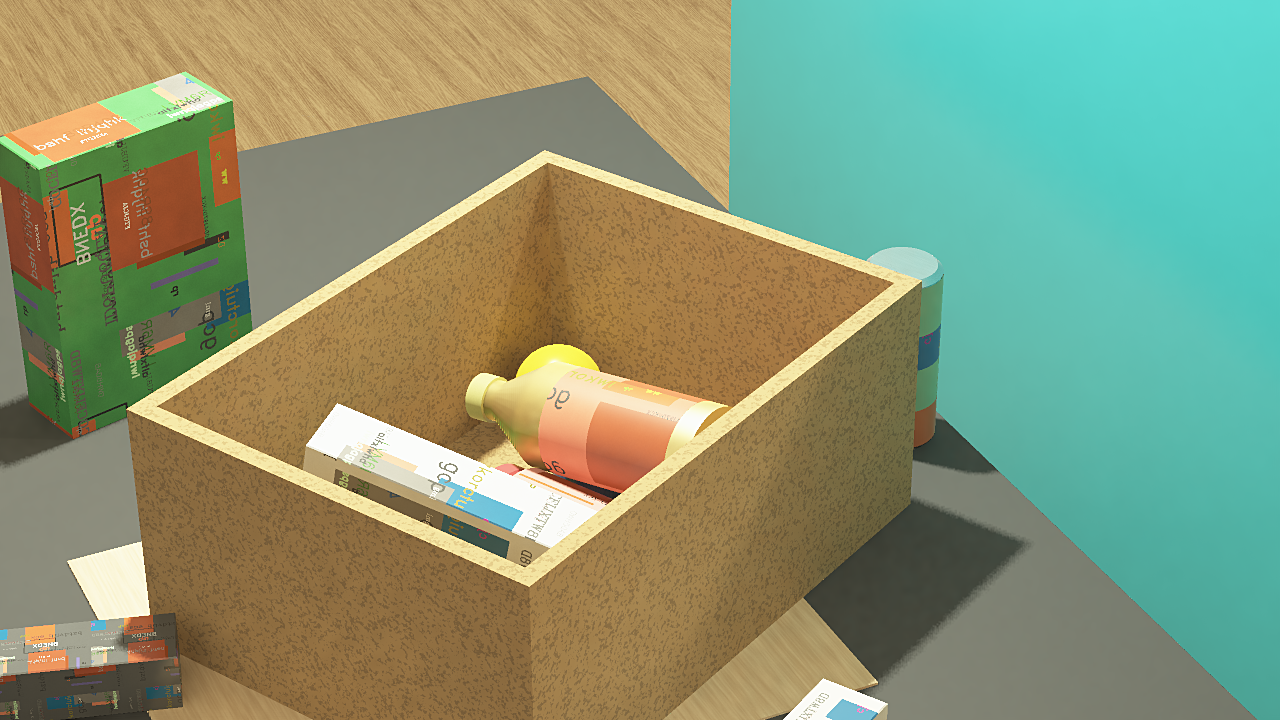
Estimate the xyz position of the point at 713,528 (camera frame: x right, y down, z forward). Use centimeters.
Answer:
(4.3, 9.9, 173.2)

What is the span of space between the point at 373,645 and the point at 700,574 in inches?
7.77

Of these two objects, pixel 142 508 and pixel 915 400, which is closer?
pixel 142 508

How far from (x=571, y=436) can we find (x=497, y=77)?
7.427 ft

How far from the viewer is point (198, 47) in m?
4.10

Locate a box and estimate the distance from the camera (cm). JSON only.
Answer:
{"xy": [124, 247], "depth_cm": 198.0}

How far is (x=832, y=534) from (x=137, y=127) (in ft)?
1.75

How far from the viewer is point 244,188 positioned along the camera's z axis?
2.32 metres

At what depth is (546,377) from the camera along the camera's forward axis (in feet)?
5.99

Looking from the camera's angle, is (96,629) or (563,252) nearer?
(96,629)

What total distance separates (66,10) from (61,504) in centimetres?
236.9

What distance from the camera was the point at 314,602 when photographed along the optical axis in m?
1.71

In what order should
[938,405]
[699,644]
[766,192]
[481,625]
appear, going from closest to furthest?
1. [481,625]
2. [699,644]
3. [938,405]
4. [766,192]

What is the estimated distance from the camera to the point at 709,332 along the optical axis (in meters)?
1.97

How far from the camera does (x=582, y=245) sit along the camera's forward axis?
2007mm

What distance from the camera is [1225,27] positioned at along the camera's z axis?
73.48 inches

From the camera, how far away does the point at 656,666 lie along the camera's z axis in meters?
1.73

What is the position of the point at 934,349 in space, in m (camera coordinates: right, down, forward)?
(0.196, -0.007, 1.966)
